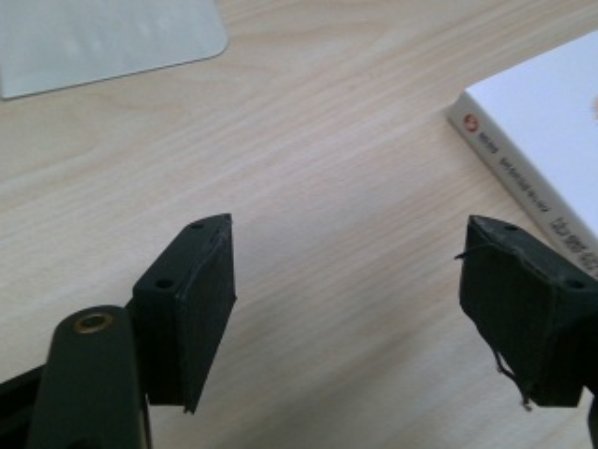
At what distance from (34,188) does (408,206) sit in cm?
12.4

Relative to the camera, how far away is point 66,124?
146 millimetres

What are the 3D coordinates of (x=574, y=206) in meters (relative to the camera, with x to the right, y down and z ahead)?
(0.086, -0.006, 0.122)

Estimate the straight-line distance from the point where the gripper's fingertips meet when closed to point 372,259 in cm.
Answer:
1.9

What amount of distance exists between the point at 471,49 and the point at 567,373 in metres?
0.149

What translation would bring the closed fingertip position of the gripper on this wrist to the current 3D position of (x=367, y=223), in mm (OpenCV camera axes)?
(8, -8, 21)

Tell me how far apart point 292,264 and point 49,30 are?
0.446 feet

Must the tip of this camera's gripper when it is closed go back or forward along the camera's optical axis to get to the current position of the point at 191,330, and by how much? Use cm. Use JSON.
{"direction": "back", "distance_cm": 4.2}

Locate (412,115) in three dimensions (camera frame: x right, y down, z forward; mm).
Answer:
(44, -42, 155)

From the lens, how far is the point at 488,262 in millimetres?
85

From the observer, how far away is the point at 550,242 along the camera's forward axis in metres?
0.134

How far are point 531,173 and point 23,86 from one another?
0.594 feet

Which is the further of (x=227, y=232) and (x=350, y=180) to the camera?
(x=350, y=180)

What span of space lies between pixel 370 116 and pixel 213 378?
0.106 meters

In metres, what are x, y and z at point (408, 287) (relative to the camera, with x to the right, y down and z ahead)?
(0.034, 0.020, 0.125)

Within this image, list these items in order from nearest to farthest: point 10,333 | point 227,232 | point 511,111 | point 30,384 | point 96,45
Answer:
point 30,384 < point 227,232 < point 10,333 < point 511,111 < point 96,45

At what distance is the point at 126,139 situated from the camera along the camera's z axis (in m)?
0.144

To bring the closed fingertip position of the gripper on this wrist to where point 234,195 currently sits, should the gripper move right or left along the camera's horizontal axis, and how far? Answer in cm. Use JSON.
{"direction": "left", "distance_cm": 3.6}

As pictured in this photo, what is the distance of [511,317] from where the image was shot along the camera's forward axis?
7.7 centimetres

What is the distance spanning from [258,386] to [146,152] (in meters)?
0.087

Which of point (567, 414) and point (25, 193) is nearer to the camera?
point (567, 414)

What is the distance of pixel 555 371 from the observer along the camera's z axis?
0.068m

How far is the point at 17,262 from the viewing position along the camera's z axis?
0.124m

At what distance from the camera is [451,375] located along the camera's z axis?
11.5 cm

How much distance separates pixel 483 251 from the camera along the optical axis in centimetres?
8.7

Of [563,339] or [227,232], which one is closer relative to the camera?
[563,339]

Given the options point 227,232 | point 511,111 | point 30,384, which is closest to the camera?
point 30,384
